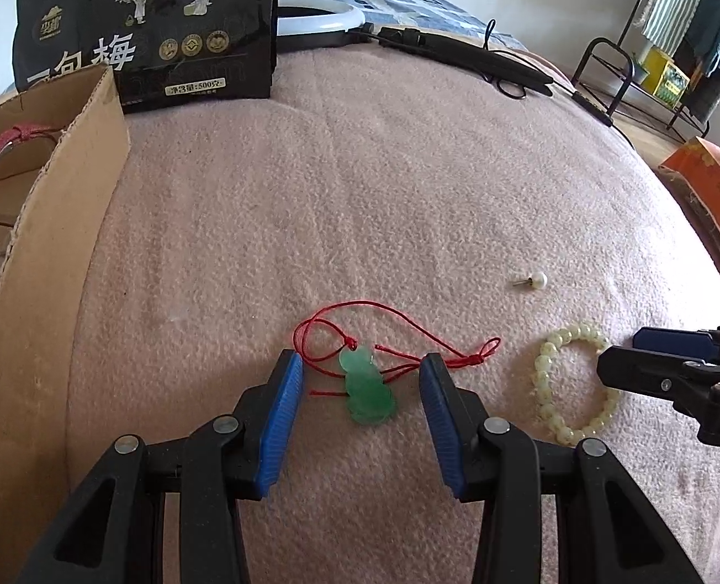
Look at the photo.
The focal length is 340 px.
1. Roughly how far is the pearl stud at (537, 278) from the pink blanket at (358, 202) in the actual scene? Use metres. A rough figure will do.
about 0.10 metres
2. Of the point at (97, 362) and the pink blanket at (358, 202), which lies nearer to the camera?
the point at (97, 362)
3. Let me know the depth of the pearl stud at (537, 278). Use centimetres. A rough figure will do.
about 16 centimetres
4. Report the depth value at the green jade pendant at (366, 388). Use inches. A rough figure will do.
about 5 inches
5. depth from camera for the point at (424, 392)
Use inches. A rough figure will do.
about 4 inches
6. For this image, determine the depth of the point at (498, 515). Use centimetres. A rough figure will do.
about 5 centimetres
